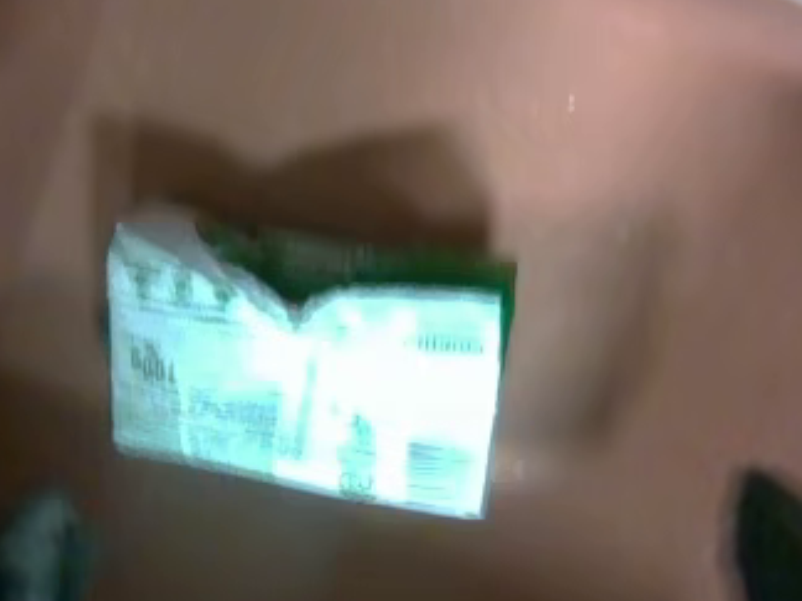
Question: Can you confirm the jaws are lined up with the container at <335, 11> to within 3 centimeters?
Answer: No.

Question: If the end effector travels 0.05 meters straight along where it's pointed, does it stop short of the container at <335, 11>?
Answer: Yes.

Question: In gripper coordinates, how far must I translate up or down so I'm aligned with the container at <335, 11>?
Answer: Up 4.1 centimeters.

